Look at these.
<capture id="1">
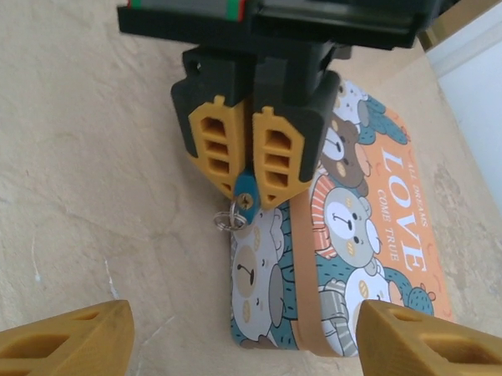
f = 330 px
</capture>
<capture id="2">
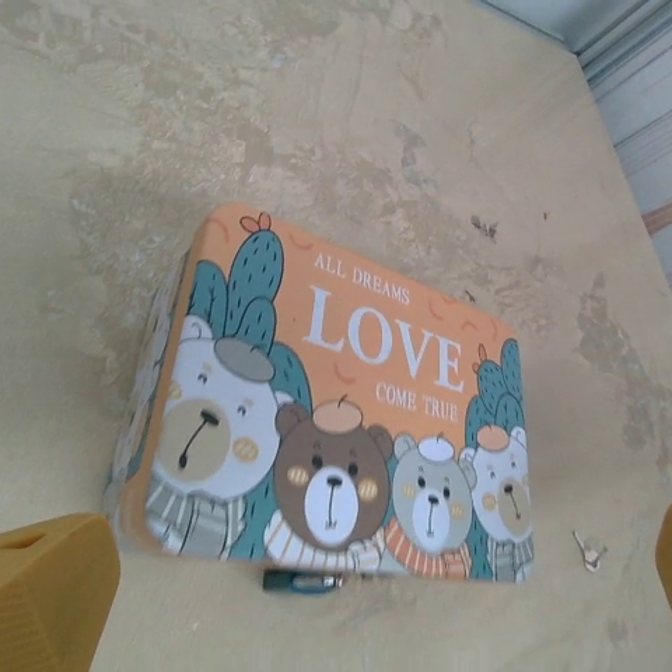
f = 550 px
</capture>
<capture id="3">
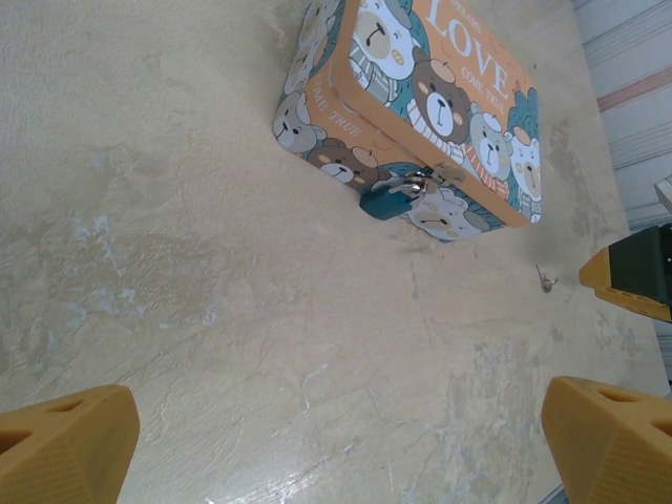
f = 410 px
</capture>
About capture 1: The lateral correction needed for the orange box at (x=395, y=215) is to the right.
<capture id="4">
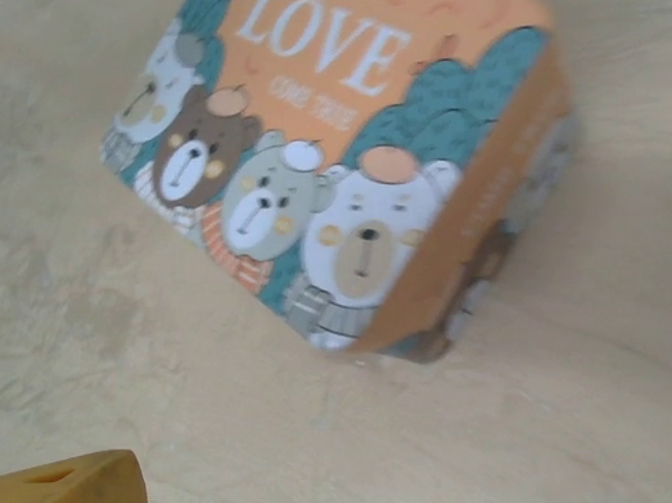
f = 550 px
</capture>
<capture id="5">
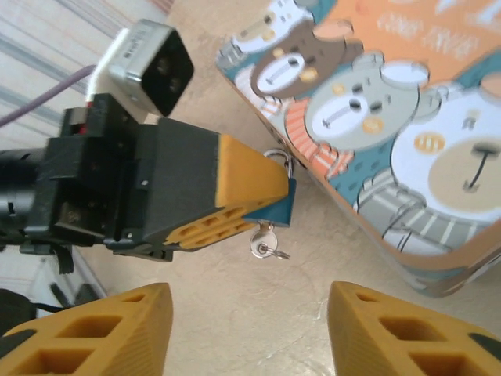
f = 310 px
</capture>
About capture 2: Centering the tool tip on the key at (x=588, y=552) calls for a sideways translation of 14.8 centimeters right.
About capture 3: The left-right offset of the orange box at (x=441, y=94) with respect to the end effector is 5.9 centimeters right.
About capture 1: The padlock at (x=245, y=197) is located 7.0 centimeters from the end effector's fingertips.
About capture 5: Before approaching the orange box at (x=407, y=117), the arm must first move 6.1 centimeters right and 4.2 centimeters up.
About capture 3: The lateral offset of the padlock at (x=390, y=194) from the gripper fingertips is 3.5 centimeters right.
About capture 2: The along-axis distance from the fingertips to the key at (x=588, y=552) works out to 21.0 centimeters.
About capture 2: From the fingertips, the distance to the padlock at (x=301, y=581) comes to 14.6 centimeters.
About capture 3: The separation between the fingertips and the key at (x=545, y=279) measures 39.0 centimeters.
